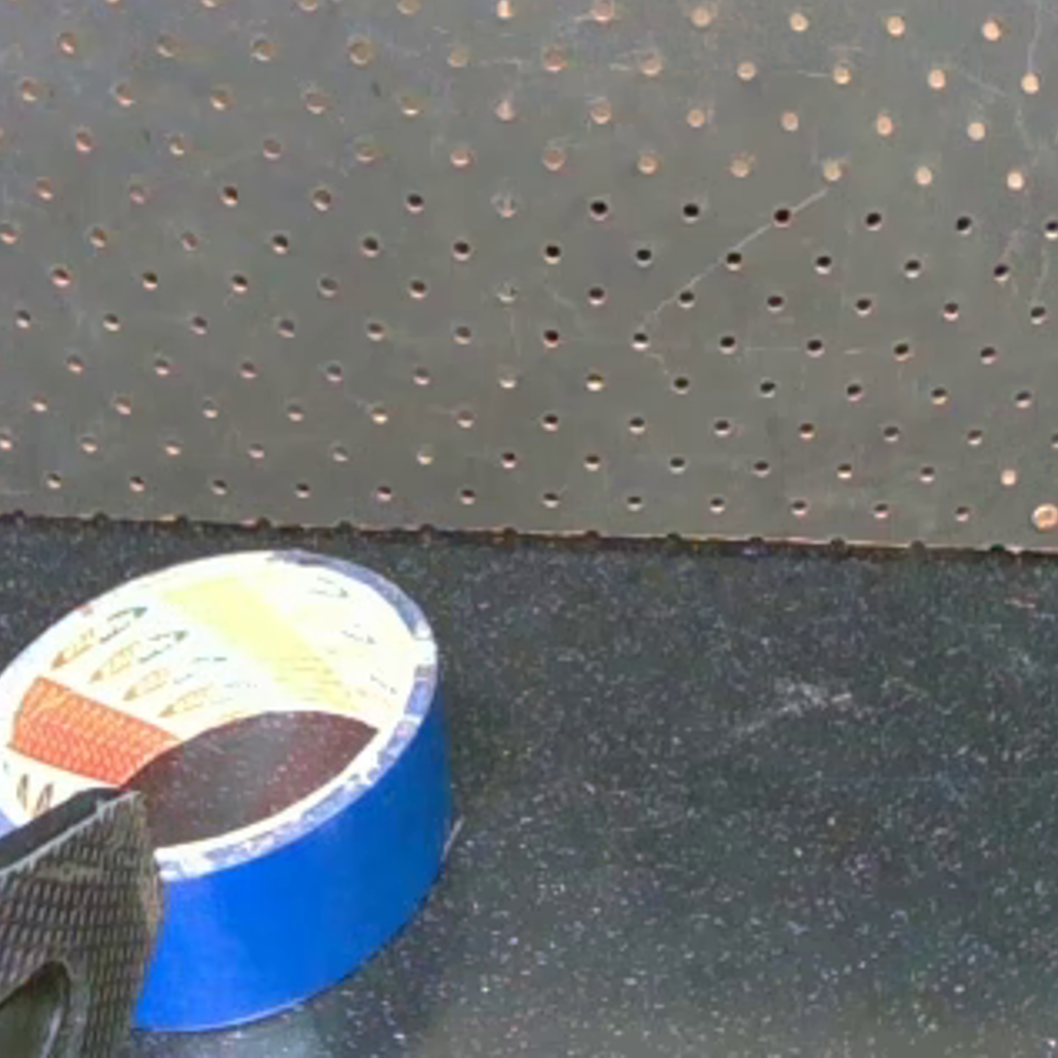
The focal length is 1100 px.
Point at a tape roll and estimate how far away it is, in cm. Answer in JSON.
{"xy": [221, 692], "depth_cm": 27.0}
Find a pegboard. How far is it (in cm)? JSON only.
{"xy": [1032, 205], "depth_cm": 30.3}
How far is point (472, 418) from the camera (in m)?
0.329
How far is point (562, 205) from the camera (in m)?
0.303
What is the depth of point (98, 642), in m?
0.235
